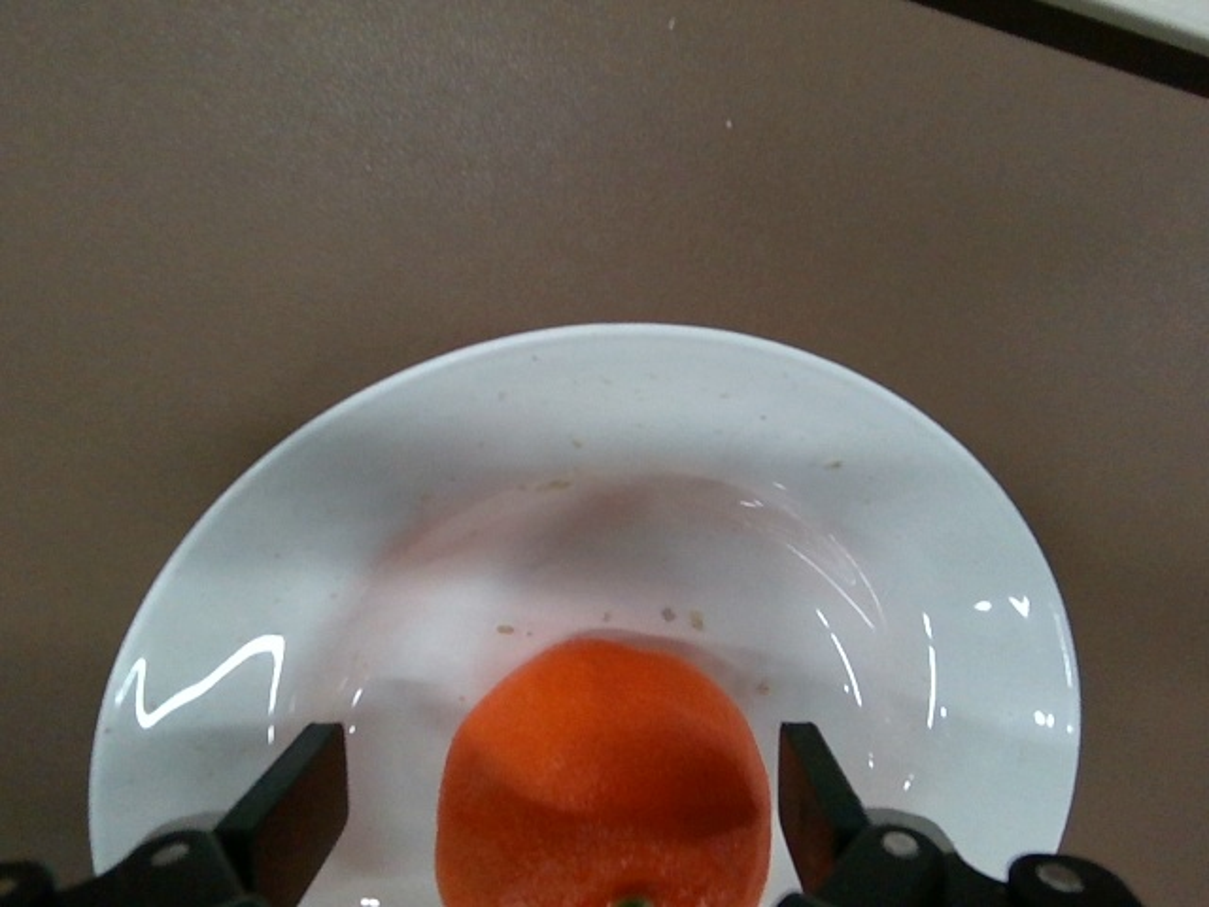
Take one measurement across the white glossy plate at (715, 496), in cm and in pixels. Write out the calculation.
Physical span ≈ 20.0 cm
Opposite edges: (127, 636), (1053, 584)
Apparent span = sqrt((1053 - 127)^2 + (636 - 584)^2) = 927 px
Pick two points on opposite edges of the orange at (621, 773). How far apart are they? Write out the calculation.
Physical span ≈ 6.9 cm
Opposite edges: (444, 773), (766, 773)
Apparent span = 766 - 444 = 322 px
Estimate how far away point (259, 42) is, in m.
0.152
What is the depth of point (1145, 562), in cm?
20.9
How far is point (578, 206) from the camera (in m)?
0.168
